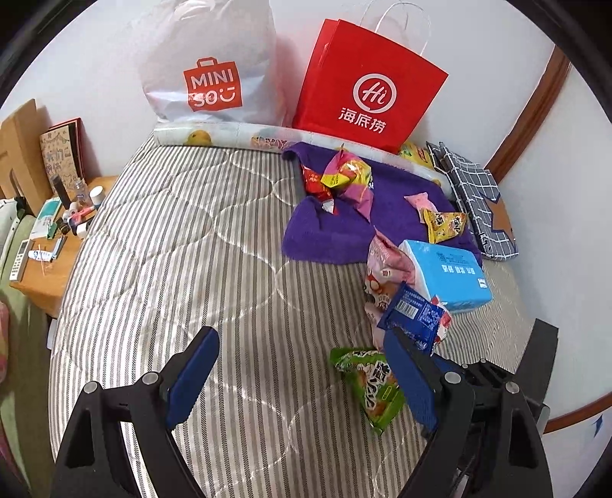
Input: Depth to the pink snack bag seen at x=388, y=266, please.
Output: Approximately 219 millimetres
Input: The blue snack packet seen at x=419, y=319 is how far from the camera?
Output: Approximately 200 millimetres
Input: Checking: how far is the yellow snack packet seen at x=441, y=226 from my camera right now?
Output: Approximately 350 millimetres
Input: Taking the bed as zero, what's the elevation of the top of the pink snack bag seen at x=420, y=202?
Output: Approximately 30 millimetres
